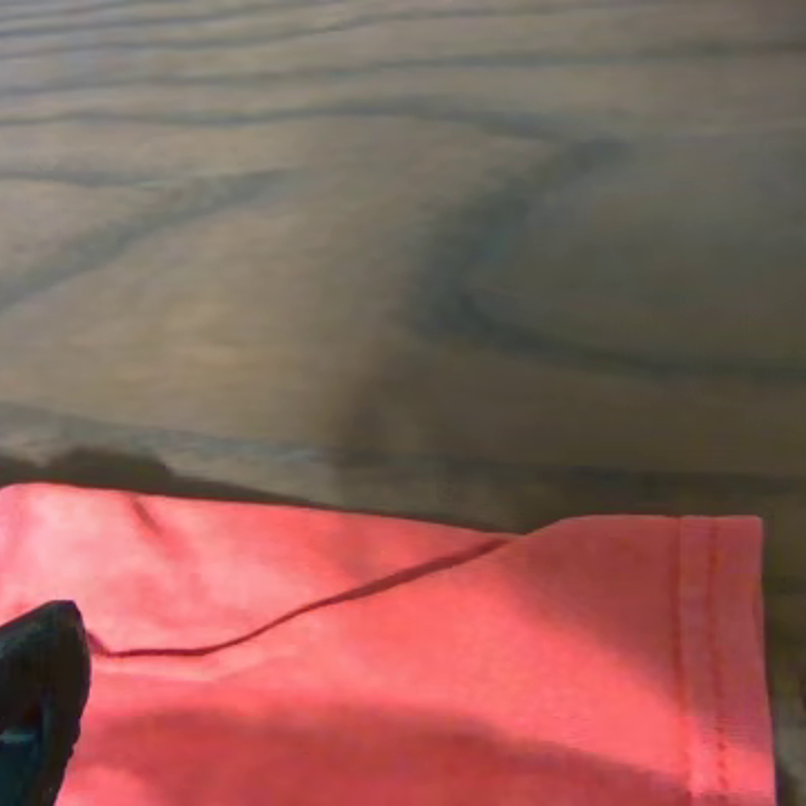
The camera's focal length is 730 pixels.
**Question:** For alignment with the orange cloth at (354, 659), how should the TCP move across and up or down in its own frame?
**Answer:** Left: 0.017 m; down: 0.032 m.

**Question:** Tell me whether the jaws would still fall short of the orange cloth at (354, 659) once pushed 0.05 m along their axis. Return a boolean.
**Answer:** False

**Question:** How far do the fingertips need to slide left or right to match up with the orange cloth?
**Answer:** Left: 0.017 m.

